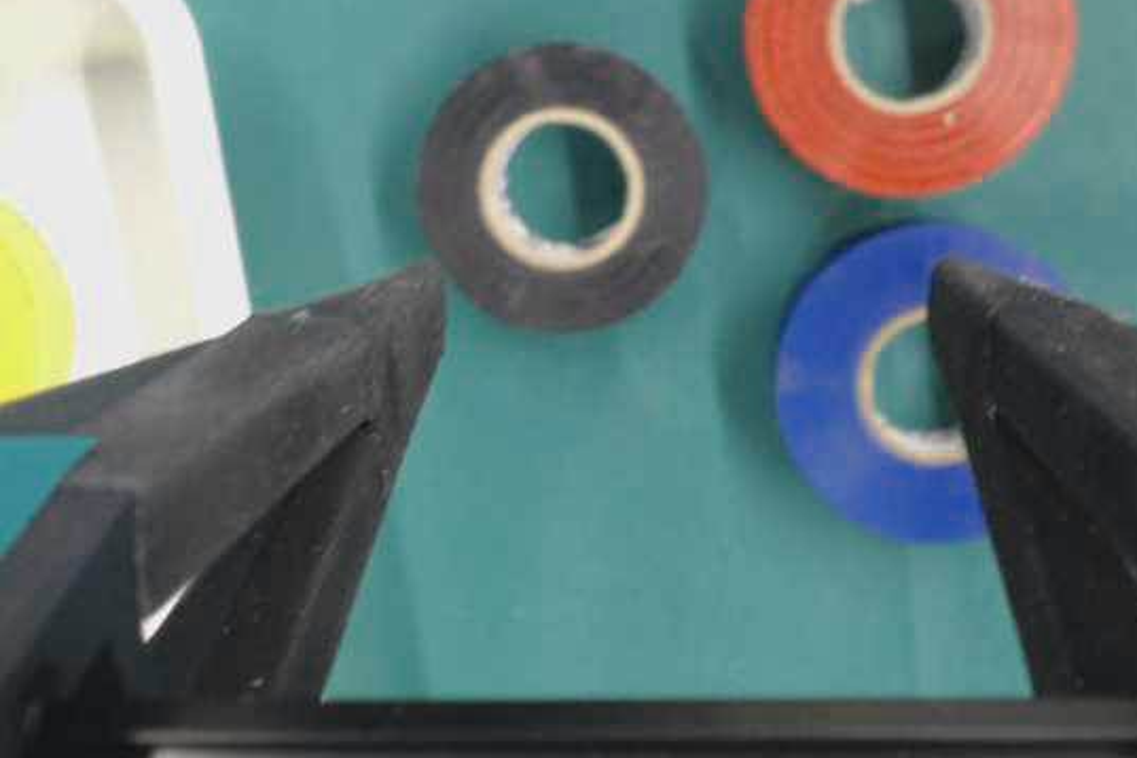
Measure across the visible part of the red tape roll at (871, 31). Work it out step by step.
Physical size ≈ 7.6 cm
Edges: (746, 31), (1076, 31)
Apparent size = 1076 − 746 = 330 px
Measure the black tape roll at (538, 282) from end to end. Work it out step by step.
Physical size ≈ 6.7 cm
Edges: (459, 86), (661, 288)
Apparent size = √((661 − 459)² + (288 − 86)²) = 286 px
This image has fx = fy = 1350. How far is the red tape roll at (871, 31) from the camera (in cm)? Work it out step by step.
Depth = focal length × physical size / apparent size = 1350 × 7.6 / 330 = 31.1 cm
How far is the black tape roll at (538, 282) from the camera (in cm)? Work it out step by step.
Depth = focal length × physical size / apparent size = 1350 × 6.7 / 286 = 31.6 cm
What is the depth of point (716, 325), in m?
0.335
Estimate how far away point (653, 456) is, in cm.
33.8
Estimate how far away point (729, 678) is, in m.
0.343
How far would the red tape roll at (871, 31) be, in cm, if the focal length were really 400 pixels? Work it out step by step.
Depth = focal length × physical size / apparent size = 400 × 7.6 / 330 = 9.2 cm
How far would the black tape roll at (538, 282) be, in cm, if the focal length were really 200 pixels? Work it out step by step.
Depth = focal length × physical size / apparent size = 200 × 6.7 / 286 = 4.7 cm
